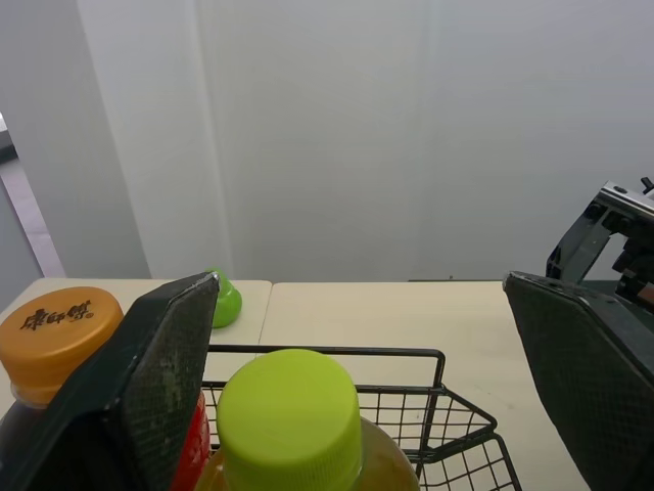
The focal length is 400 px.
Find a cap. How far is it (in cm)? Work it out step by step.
Position in the image: (289, 419)
Opposite edges: (217, 420), (360, 420)
Span in the image = 360 - 217 = 143 px
Real span ~ 2.7 cm
Distance from the camera = focal length * real span / span in the image = 400 * 2.7 / 143 = 7.6 cm
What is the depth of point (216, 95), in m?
0.800
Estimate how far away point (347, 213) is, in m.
0.908
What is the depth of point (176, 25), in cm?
74.1
